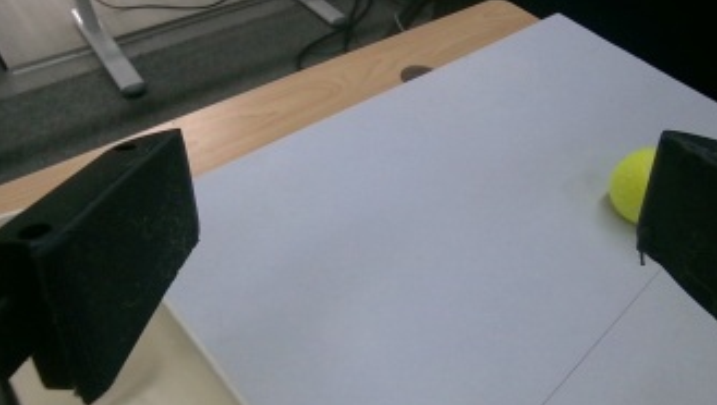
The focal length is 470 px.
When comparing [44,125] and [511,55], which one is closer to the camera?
[511,55]

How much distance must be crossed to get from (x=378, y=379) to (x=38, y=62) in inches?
67.14

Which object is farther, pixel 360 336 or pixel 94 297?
pixel 360 336

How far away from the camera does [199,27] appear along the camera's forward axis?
1.75m

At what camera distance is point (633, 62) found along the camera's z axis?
0.58 meters

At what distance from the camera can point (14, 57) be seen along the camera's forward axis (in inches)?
60.93

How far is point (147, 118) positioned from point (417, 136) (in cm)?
119.1

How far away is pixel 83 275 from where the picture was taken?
65 millimetres

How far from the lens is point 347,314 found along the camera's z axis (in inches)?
12.90

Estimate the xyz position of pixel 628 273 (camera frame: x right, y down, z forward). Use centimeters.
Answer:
(21.8, 5.7, 36.8)

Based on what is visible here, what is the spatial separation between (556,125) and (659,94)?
0.16 m

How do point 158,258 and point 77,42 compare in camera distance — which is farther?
point 77,42

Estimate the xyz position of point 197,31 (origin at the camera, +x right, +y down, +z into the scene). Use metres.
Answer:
(-0.581, -0.620, 1.729)

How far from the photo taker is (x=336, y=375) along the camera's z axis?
0.30 meters

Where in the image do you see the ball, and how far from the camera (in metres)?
(628,183), 0.370 metres

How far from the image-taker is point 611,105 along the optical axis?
20.09 inches

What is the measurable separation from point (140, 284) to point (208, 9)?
1992 millimetres

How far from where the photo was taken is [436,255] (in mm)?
365
